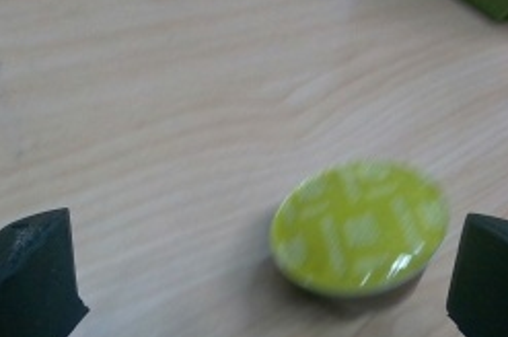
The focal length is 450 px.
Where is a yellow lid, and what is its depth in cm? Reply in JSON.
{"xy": [358, 225], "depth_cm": 13.8}
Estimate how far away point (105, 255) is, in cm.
16.7
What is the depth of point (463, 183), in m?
0.196
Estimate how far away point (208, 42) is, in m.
0.247
